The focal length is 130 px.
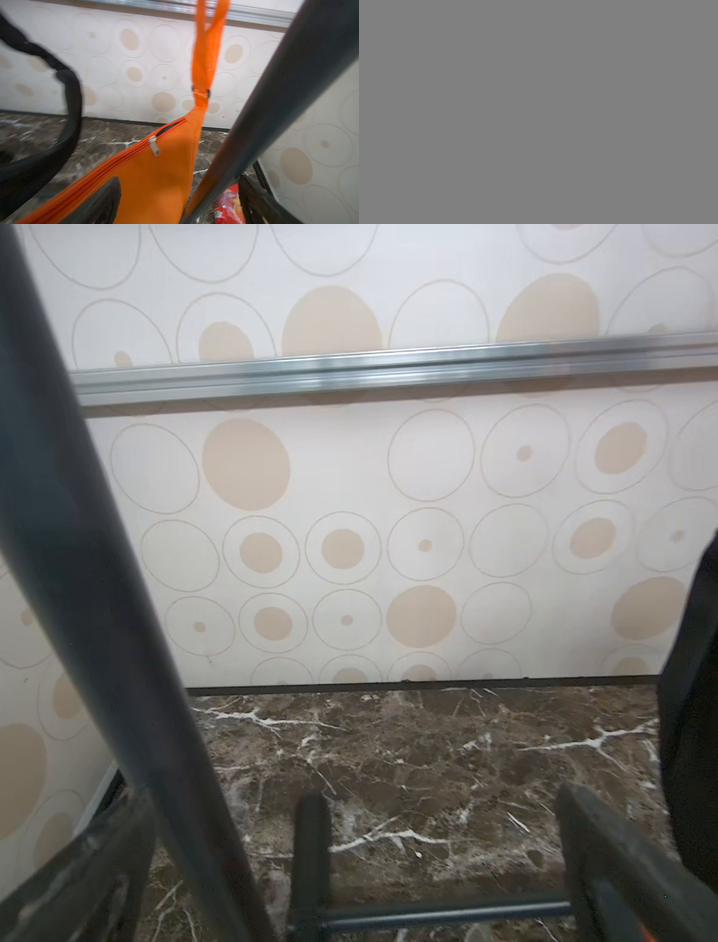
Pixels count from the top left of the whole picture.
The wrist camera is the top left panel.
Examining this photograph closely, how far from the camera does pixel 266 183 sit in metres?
0.490

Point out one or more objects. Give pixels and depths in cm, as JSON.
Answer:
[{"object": "red packet", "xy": [229, 205], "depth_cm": 34.7}]

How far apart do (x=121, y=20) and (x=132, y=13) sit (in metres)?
0.038

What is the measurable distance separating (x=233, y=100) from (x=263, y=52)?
0.624 feet

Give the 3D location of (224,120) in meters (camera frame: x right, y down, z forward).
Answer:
(0.223, 0.040, 0.611)

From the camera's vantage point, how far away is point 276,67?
0.174 feet

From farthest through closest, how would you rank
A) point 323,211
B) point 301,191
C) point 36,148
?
point 36,148, point 301,191, point 323,211

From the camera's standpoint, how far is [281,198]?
445mm

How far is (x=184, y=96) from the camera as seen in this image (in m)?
0.528

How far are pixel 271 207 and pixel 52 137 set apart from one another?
67.5cm

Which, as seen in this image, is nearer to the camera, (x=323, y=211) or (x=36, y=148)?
(x=323, y=211)

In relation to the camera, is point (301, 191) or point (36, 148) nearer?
point (301, 191)

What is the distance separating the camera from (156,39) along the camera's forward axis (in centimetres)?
39.0

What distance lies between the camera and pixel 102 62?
437 mm

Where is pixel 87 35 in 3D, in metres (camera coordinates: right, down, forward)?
(-0.282, -0.217, 0.384)

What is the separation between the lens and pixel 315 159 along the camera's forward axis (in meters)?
0.357

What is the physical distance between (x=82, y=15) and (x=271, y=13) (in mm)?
516

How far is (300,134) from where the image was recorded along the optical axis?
0.403 meters
